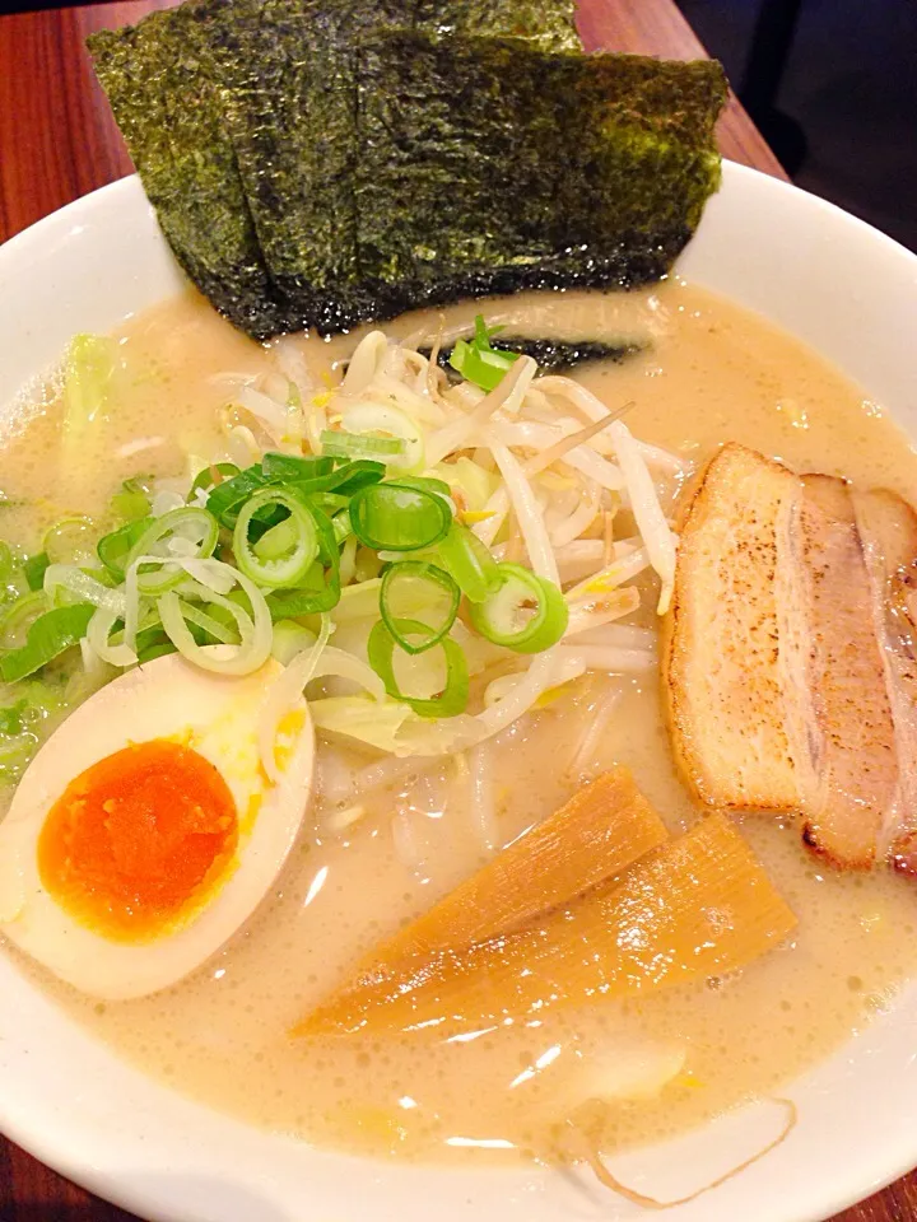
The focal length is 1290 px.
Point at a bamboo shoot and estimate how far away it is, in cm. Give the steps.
Position in the image: (585, 945)
Opposite edges: (294, 1032), (772, 887)
Size in pixels = sqrt((772 - 294)^2 + (1032 - 887)^2) = 500 px
Physical size ≈ 7.5 cm
Depth = focal length * physical size / size in pixels = 1290 * 7.5 / 500 = 19.4 cm
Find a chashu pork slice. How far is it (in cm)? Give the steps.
Position in the image: (836, 681)
Opposite edges: (817, 475), (851, 868)
Size in pixels = sqrt((851 - 817)^2 + (868 - 475)^2) = 394 px
Physical size ≈ 6.5 cm
Depth = focal length * physical size / size in pixels = 1290 * 6.5 / 394 = 21.3 cm
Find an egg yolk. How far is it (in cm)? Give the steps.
Position in the image: (140, 840)
Opposite edges: (66, 909), (217, 769)
Size in pixels = sqrt((217 - 66)^2 + (909 - 769)^2) = 206 px
Physical size ≈ 3.0 cm
Depth = focal length * physical size / size in pixels = 1290 * 3.0 / 206 = 18.8 cm
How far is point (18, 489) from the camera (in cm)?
23.8
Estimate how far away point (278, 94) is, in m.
0.238
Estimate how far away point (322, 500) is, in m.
0.208
